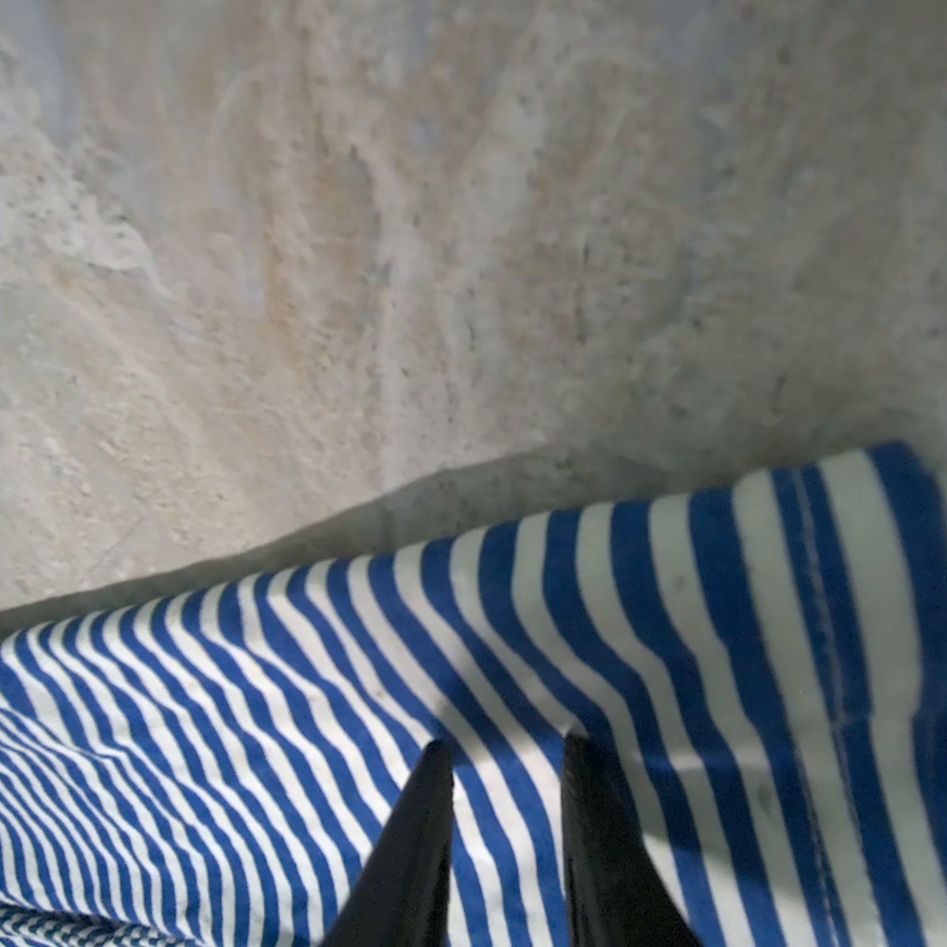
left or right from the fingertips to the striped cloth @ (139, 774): left
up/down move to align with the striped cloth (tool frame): down 3.3 cm
